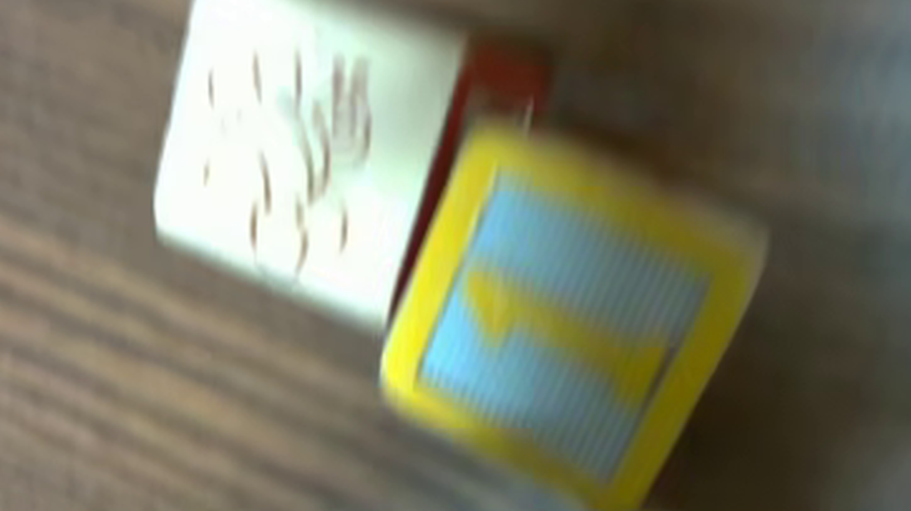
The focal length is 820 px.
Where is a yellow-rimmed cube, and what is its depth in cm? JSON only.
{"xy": [587, 270], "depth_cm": 7.5}
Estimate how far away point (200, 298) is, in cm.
12.6
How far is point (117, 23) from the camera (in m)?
0.122
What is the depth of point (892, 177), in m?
0.096
